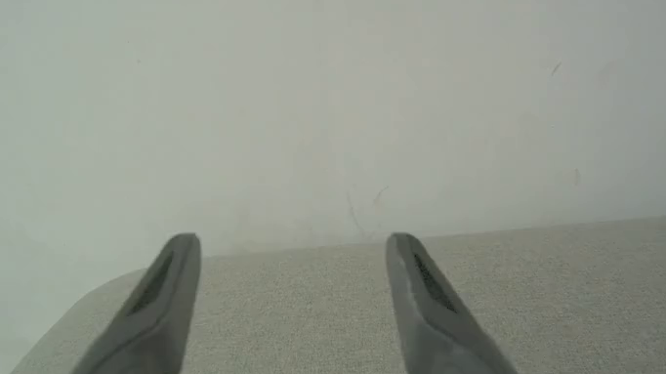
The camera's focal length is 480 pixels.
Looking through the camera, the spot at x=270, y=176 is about 61 centimeters away.
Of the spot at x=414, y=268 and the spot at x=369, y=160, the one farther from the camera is the spot at x=369, y=160.
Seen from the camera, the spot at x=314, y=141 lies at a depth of 58 centimeters.
